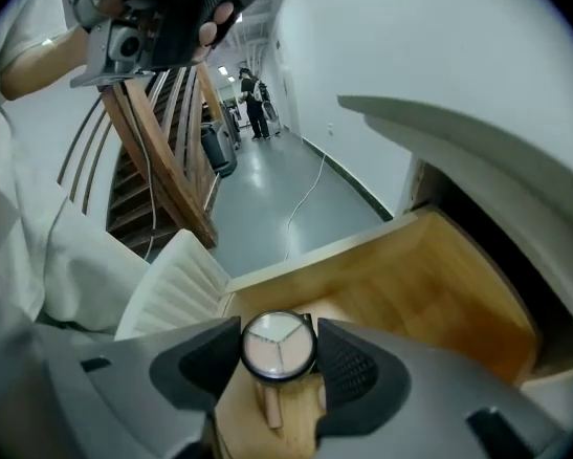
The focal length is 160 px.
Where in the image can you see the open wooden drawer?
(443,278)

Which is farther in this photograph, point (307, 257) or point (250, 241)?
point (250, 241)

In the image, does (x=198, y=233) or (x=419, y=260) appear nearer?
(x=419, y=260)

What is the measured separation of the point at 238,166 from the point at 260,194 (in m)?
1.00

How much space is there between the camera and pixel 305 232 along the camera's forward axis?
42.67 inches

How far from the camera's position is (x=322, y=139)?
1787 mm

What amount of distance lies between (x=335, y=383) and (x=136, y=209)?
1954 millimetres

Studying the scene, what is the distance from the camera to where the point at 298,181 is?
5.156 ft

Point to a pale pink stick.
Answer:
[270,406]

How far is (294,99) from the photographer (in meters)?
2.21

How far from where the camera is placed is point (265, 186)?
63.60 inches

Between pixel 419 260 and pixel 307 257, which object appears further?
pixel 419 260

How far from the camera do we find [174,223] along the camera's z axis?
1118 mm

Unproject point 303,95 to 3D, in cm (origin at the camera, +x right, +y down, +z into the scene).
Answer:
(24.1, -183.0, 183.8)

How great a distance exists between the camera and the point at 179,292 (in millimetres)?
96

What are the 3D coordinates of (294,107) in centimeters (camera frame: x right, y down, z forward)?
(15.4, -204.4, 232.6)

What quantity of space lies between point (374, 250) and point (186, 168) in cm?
149.0

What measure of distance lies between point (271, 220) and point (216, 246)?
1.522 feet

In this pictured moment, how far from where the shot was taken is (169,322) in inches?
3.25

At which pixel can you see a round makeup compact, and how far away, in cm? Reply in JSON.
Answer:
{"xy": [278, 346], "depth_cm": 7.7}
